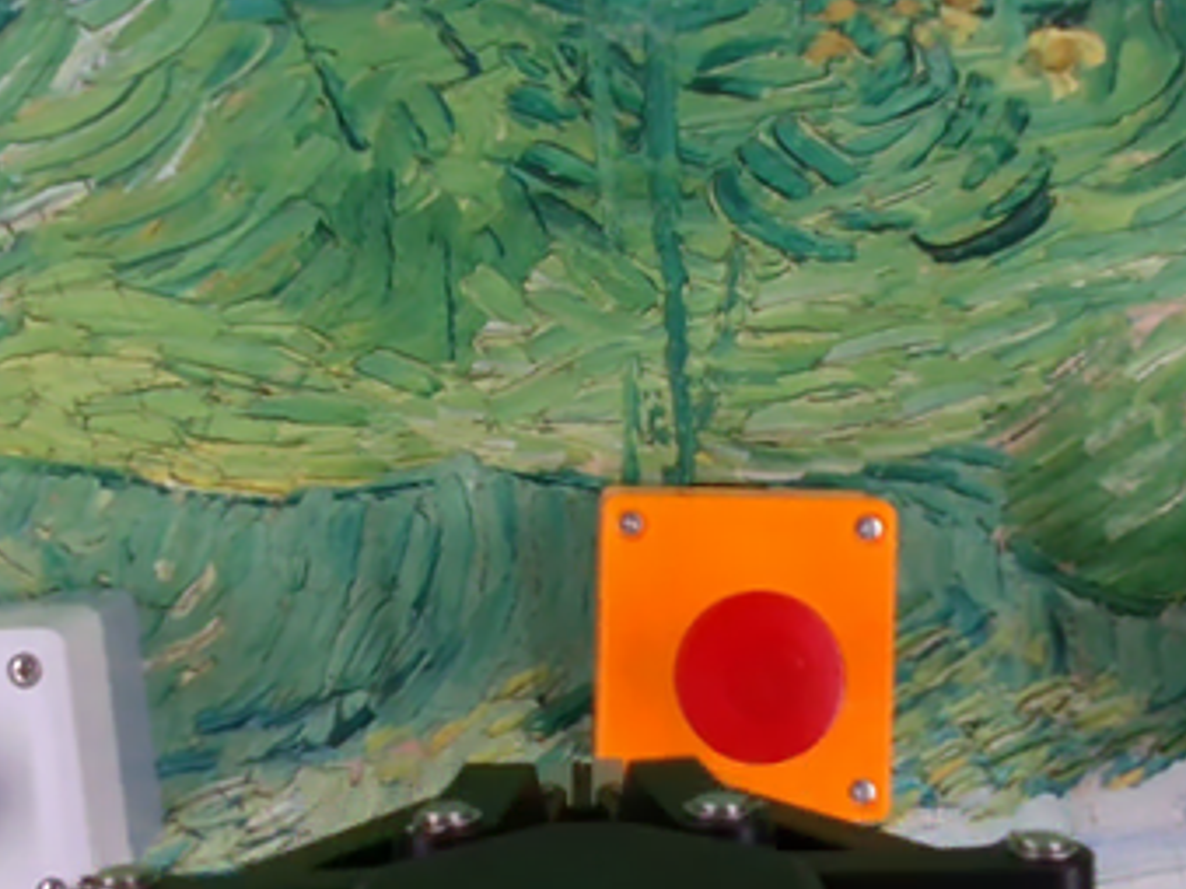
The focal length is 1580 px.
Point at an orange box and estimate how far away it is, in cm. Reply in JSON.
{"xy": [746, 575], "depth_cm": 38.5}
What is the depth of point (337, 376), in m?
0.445
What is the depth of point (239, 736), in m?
0.444
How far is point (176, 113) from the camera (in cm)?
44.0
